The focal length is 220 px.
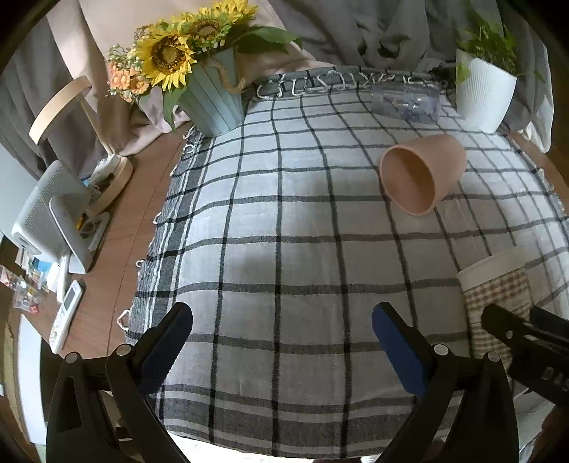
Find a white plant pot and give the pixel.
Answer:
(484, 96)

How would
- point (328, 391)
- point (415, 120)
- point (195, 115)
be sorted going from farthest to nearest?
point (195, 115) > point (415, 120) > point (328, 391)

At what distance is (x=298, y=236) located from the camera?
21.7 centimetres

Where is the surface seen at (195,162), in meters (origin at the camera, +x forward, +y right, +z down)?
(0.337, -0.147, -0.134)

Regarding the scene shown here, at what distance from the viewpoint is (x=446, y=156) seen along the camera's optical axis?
0.527ft

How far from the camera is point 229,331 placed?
0.595 feet

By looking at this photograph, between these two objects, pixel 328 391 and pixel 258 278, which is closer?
pixel 328 391

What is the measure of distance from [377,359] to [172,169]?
42.3 centimetres

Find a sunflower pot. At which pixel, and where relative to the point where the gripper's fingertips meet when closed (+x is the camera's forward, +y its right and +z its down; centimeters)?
(210, 100), offset (17.1, -12.1, -27.5)

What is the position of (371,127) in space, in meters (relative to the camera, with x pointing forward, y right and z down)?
(0.291, 0.141, -0.180)

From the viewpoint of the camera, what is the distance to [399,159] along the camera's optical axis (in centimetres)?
19.3

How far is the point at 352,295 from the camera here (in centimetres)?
17.5

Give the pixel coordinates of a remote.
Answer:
(66, 315)

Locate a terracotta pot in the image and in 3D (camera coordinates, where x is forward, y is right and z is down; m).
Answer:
[420, 171], at (0.194, 0.150, -0.076)

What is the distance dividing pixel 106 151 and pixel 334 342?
0.69m

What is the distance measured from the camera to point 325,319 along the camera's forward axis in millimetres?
170

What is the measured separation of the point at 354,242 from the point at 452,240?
4.29 inches

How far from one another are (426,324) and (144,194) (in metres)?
0.46

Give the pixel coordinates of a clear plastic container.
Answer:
(405, 102)

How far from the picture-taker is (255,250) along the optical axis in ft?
0.72

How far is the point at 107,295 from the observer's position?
0.798ft
